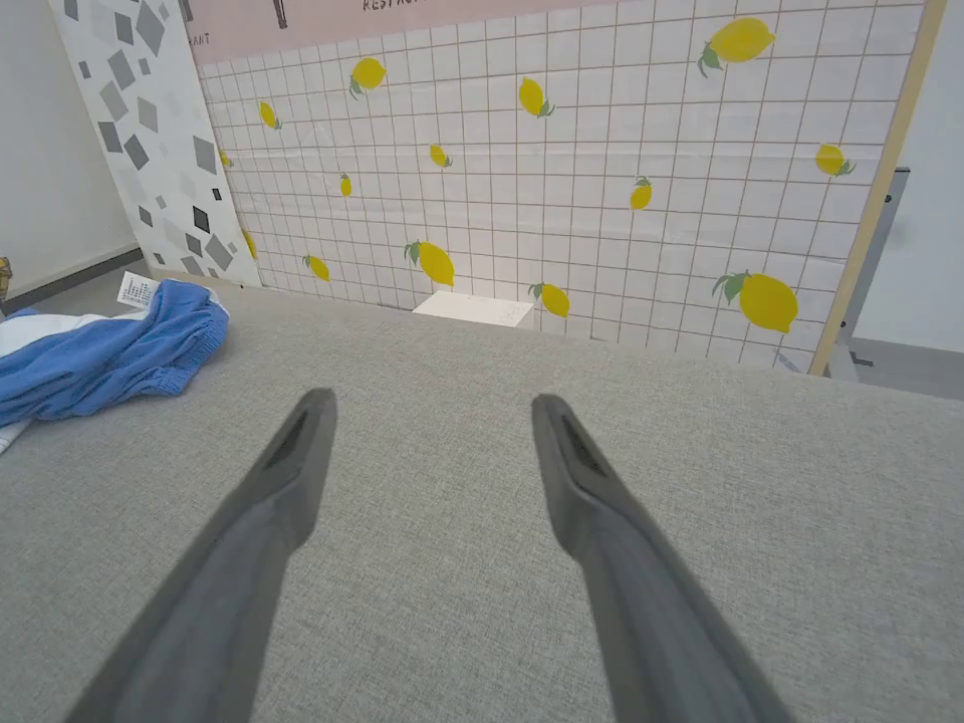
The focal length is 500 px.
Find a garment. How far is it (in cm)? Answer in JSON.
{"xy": [50, 368], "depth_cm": 34.9}
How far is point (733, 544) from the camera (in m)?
0.225
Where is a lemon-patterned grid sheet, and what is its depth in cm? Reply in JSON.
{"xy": [609, 152], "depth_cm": 75.4}
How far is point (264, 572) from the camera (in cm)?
7.2
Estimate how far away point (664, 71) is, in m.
0.670
